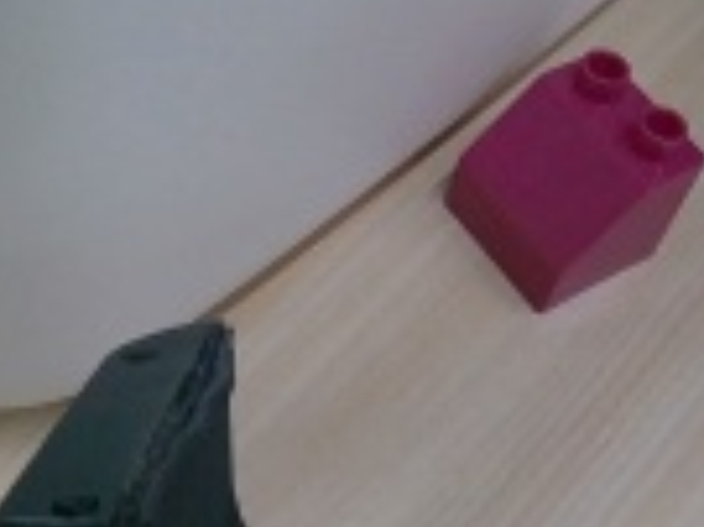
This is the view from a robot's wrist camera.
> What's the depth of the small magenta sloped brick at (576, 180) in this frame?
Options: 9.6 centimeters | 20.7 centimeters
20.7 centimeters
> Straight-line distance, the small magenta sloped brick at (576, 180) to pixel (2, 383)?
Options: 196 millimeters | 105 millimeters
105 millimeters
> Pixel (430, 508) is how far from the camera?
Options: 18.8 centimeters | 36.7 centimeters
18.8 centimeters
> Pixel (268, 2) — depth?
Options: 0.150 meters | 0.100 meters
0.150 meters
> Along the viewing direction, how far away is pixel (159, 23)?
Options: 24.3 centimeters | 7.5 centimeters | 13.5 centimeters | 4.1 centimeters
13.5 centimeters
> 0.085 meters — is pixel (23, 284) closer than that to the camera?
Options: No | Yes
No
